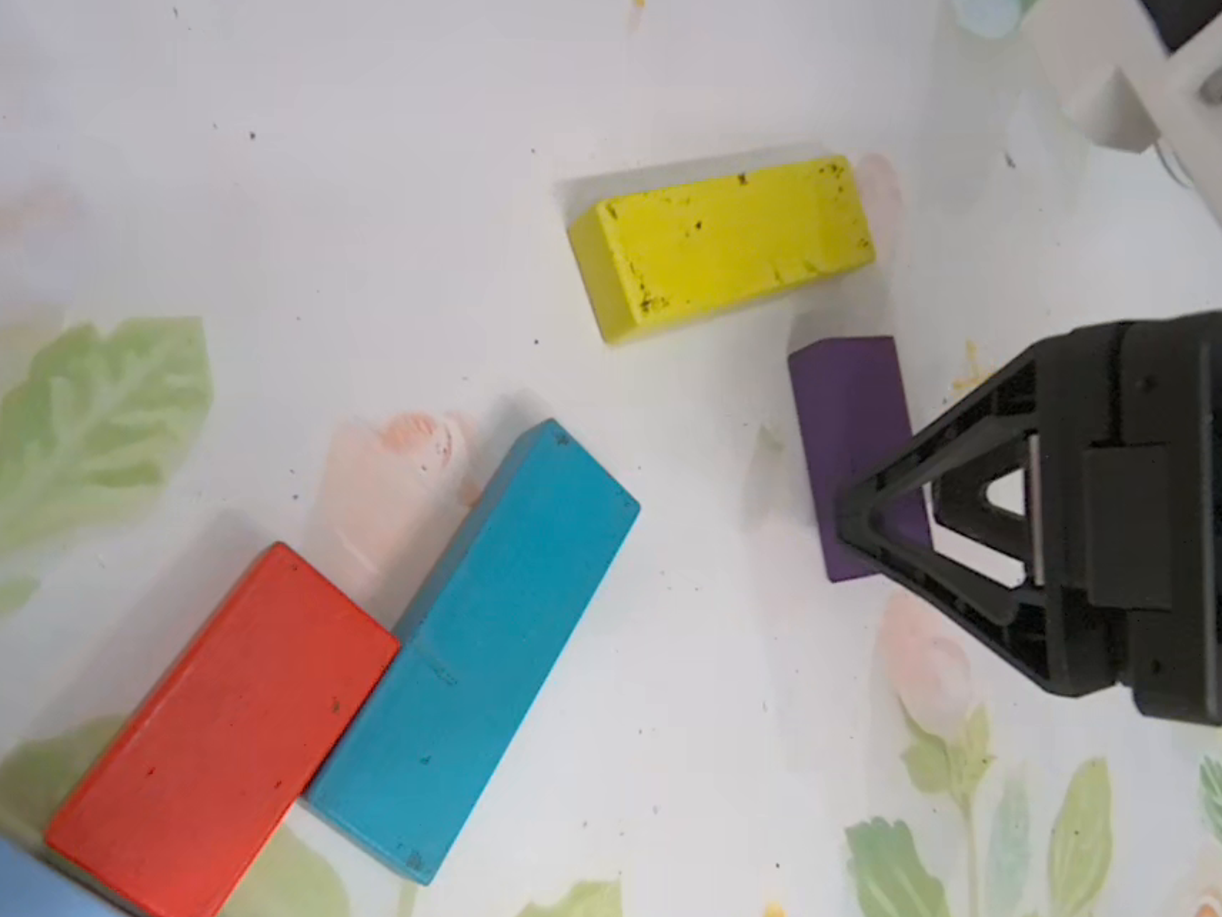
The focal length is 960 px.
need width of the red block
Reply in plain English.
=> Measured across, the red block comes to 3.0 cm.
what depth is the red block at
Reply in plain English.
=> As far as I can tell, the red block is 16.4 cm from the camera.
